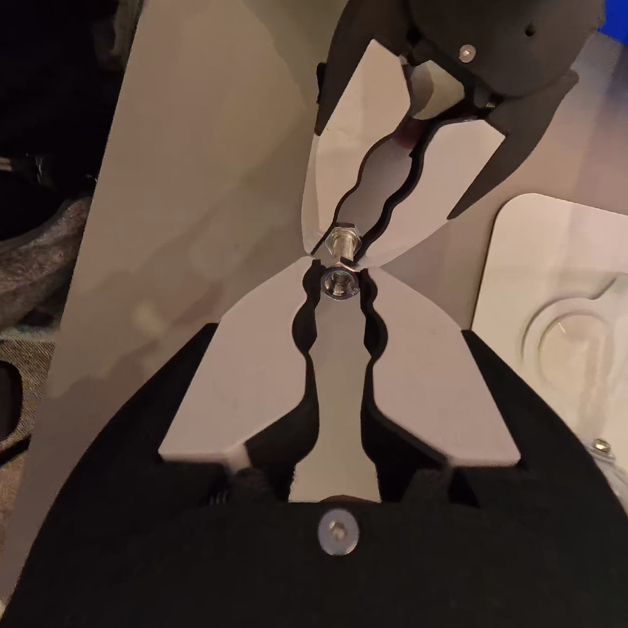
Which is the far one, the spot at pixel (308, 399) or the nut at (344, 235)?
nut at (344, 235)
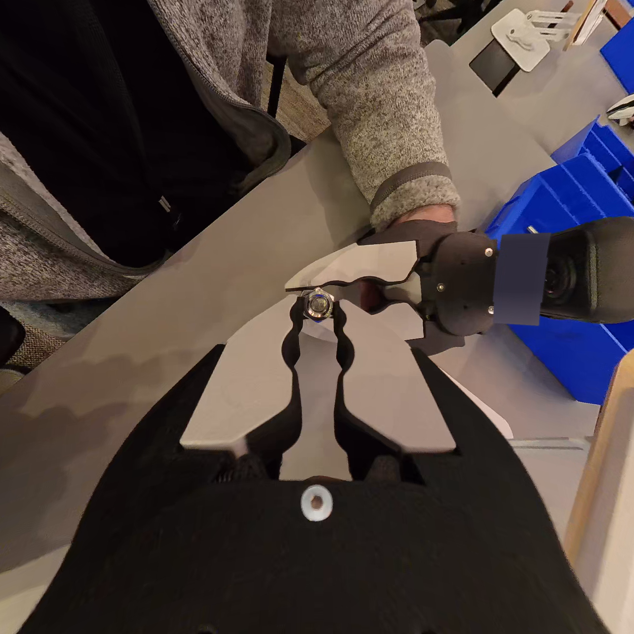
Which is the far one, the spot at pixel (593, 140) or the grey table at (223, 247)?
spot at pixel (593, 140)
